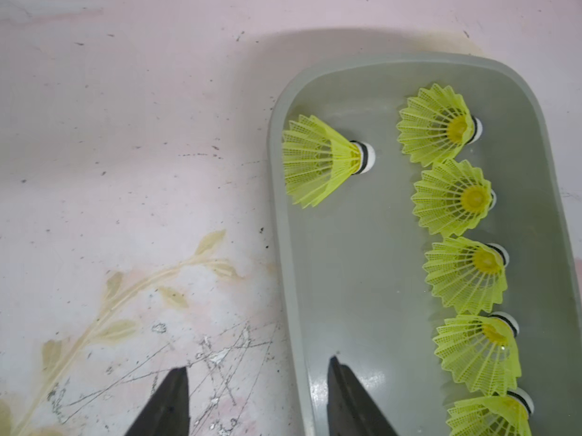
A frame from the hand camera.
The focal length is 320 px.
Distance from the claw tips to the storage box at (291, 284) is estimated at 10.6 cm.
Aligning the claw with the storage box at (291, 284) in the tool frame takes 2.0 cm to the right and 4.3 cm down.
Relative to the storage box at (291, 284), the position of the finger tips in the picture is lower.
